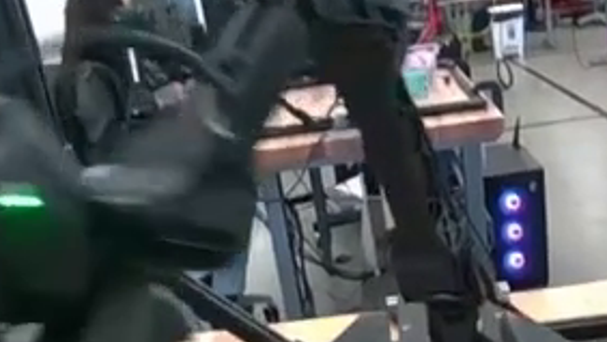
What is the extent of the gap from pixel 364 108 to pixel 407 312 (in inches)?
12.93

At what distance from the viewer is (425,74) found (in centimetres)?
236.4

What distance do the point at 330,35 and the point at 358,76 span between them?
0.062m

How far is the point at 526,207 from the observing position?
2.483 metres

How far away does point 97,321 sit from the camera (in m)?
0.266

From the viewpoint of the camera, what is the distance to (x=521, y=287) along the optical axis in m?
2.568

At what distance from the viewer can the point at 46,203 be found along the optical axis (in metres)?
0.258

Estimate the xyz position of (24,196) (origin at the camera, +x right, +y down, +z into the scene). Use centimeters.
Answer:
(-9.6, 1.0, 25.5)

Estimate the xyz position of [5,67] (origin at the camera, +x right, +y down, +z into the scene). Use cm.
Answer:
(-25.7, -8.8, 65.1)

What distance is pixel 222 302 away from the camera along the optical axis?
703mm

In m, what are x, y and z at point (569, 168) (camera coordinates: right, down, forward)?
(1.521, -0.015, 3.854)

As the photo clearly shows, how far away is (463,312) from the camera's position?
2.241ft

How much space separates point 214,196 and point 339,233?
2883mm

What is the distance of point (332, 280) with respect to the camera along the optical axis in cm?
274.2

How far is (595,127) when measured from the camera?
452.2 centimetres
